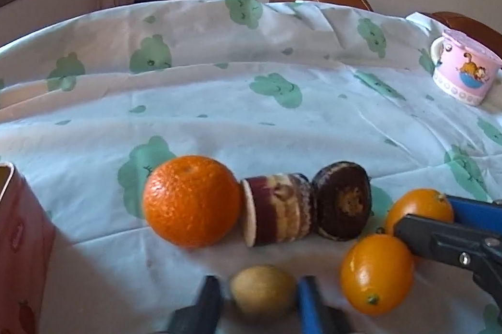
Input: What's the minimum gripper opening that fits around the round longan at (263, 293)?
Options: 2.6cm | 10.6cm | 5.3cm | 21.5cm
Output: 2.6cm
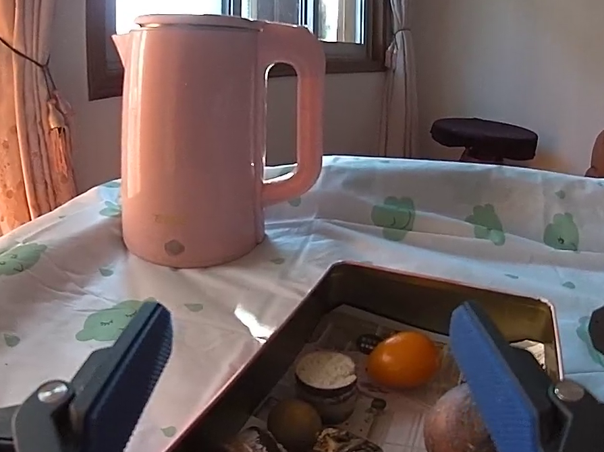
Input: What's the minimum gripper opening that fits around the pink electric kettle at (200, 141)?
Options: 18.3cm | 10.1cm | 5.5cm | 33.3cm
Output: 18.3cm
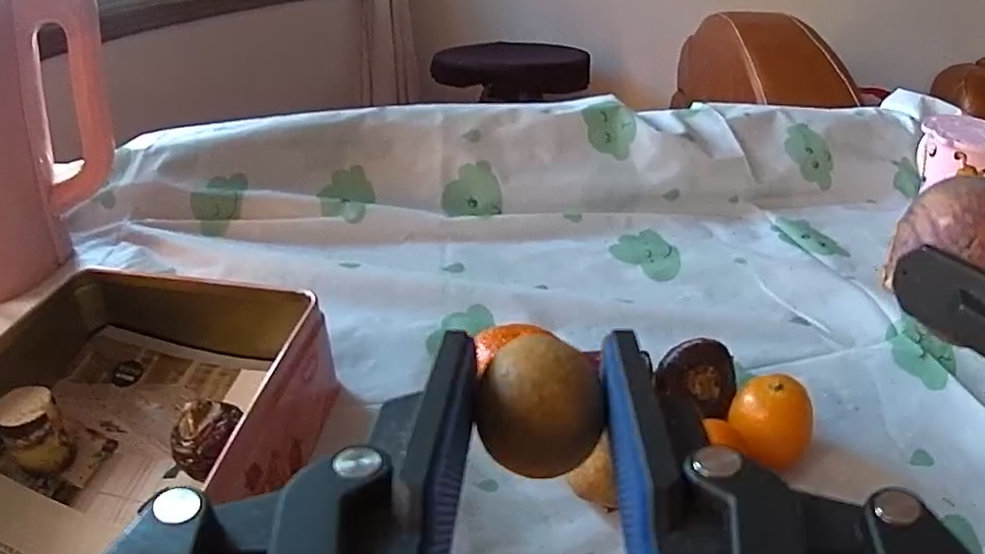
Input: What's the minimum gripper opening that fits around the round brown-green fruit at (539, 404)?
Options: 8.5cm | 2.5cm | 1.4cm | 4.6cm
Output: 2.5cm
